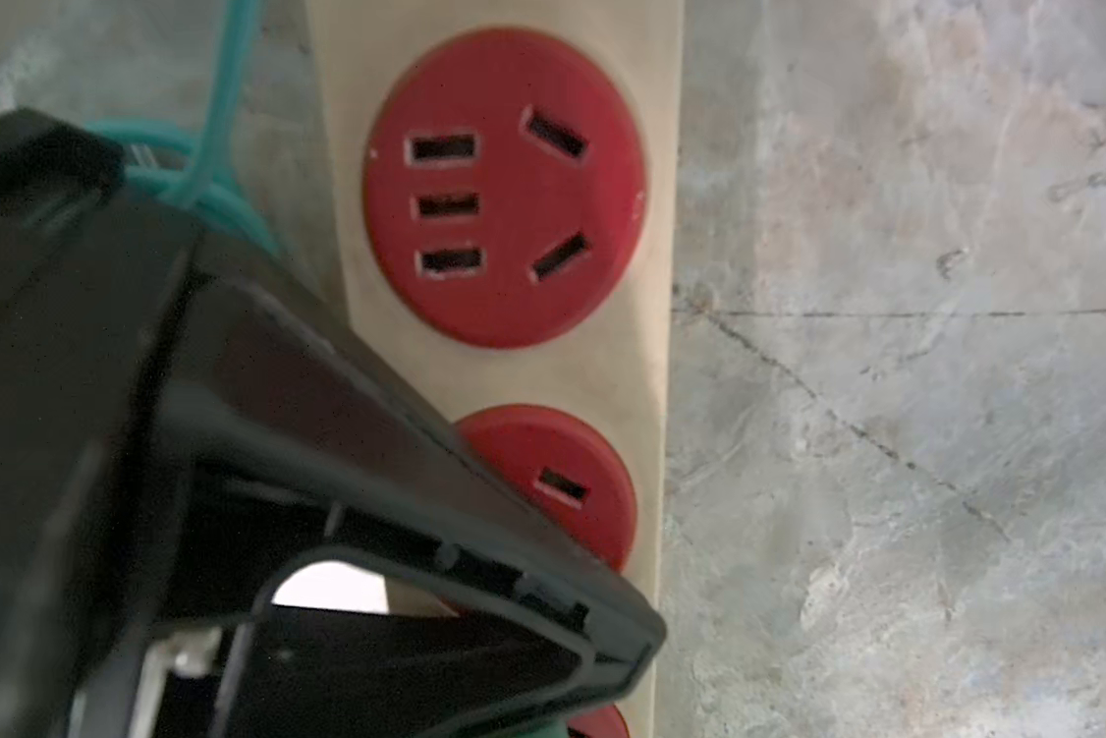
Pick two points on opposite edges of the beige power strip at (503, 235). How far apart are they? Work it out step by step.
True size ~ 4.5 cm
Endpoints: (336, 230), (672, 241)
Size in the image = sqrt((672 - 336)**2 + (241 - 230)**2) = 336 px
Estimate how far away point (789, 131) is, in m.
0.110
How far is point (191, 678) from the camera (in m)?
0.070
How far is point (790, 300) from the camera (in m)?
0.120
